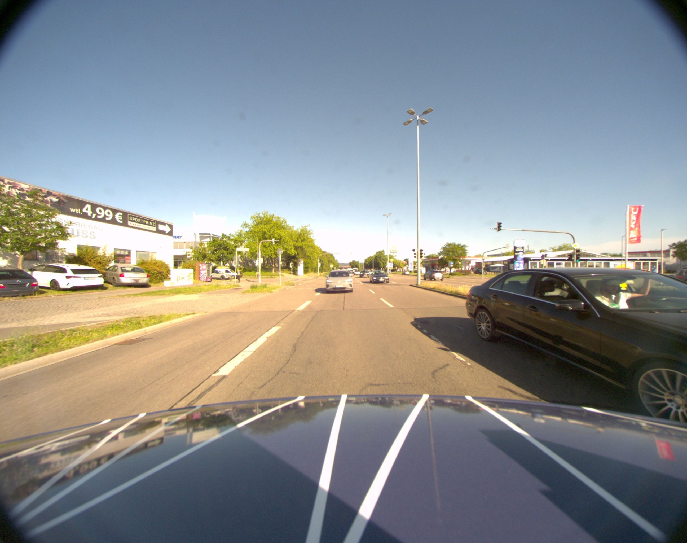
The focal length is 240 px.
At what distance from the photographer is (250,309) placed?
440 inches

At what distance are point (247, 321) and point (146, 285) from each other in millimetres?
13355

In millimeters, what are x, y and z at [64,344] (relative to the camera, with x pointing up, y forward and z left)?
(-1632, 5640, 6553)

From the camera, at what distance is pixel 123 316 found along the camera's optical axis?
28.5 feet

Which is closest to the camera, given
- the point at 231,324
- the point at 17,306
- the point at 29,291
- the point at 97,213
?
the point at 231,324

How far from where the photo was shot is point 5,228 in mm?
11743

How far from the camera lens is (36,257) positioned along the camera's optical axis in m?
15.3

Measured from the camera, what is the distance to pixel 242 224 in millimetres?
65747

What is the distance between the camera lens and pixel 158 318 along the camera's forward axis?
28.6 feet

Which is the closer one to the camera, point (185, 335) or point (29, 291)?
point (185, 335)

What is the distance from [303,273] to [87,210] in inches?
1670

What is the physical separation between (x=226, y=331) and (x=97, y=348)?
2613 mm

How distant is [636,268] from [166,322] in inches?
3322

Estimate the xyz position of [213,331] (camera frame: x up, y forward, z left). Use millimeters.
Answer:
(-1655, 7031, 3826)

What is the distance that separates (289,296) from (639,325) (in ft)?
49.0

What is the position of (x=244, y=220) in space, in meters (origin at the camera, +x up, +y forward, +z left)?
(14.57, 65.60, 27.38)

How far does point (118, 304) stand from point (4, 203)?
8306 millimetres

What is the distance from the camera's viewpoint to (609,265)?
53501 mm

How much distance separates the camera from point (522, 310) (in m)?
3.88

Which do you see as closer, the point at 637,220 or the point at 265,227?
the point at 637,220

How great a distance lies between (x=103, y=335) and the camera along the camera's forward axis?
6626 millimetres

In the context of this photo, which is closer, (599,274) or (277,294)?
(277,294)

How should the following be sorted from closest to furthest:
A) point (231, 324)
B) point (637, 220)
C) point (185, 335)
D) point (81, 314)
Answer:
point (185, 335) → point (231, 324) → point (81, 314) → point (637, 220)
